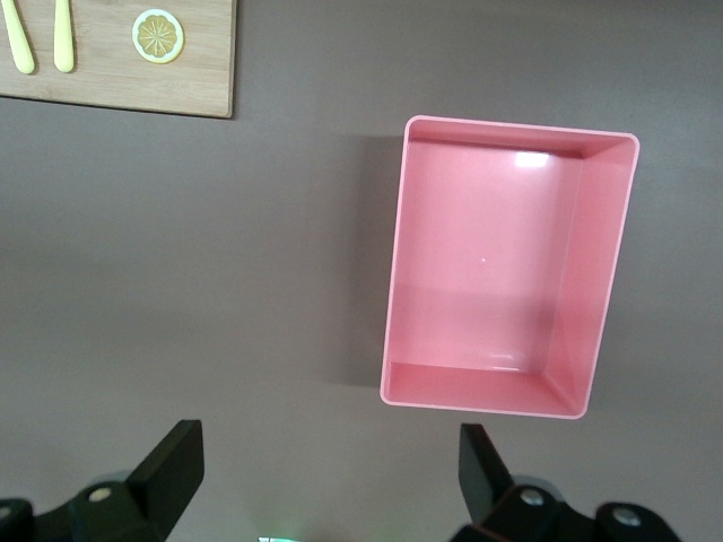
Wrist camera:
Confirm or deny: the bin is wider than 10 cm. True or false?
True
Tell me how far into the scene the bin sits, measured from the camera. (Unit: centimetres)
Approximately 49.9 cm
